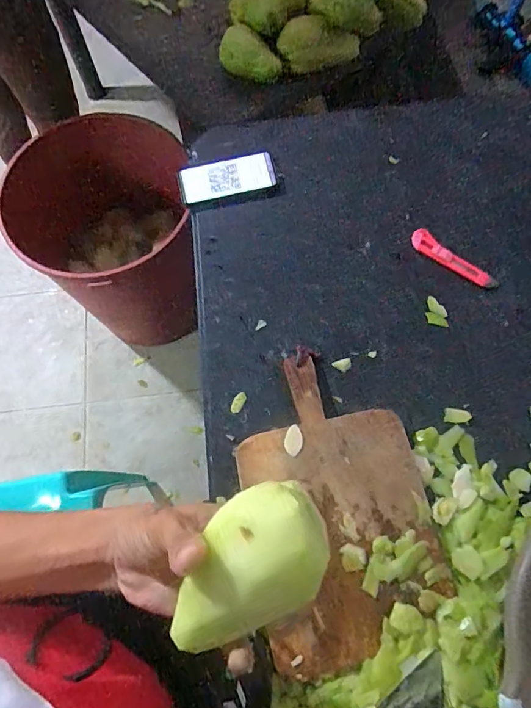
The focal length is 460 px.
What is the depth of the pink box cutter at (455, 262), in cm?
71.7
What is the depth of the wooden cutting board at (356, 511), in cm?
60.1
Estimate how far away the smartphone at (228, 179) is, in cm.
76.1
